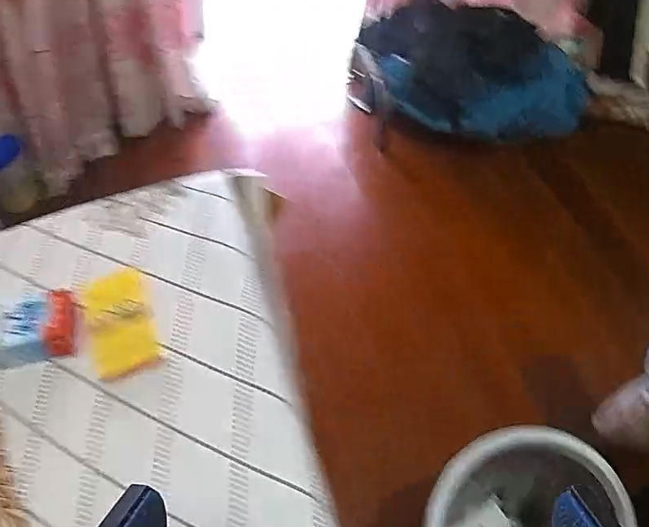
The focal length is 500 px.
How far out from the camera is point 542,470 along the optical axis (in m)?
0.533

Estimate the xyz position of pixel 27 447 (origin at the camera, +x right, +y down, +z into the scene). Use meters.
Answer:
(-0.238, 0.134, 0.324)

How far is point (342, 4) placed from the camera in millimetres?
2094

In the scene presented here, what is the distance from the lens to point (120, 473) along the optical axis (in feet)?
1.033

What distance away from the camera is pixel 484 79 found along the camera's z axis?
1.152 m

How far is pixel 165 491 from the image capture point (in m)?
0.308

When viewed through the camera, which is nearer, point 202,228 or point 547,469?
point 202,228

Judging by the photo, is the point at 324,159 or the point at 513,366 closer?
the point at 513,366

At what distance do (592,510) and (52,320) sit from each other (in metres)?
0.397

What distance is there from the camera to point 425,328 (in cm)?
92.1

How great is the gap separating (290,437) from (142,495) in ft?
0.827

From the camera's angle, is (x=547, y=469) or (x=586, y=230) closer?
(x=547, y=469)

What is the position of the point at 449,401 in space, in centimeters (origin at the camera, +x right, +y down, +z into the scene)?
(21.6, 23.7, 82.2)

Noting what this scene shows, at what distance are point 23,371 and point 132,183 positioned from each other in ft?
3.074

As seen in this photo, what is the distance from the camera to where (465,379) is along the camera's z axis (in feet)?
2.787

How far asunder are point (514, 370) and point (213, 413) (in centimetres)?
67.5

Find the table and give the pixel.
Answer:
(189,445)

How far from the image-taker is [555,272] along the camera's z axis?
1.018m
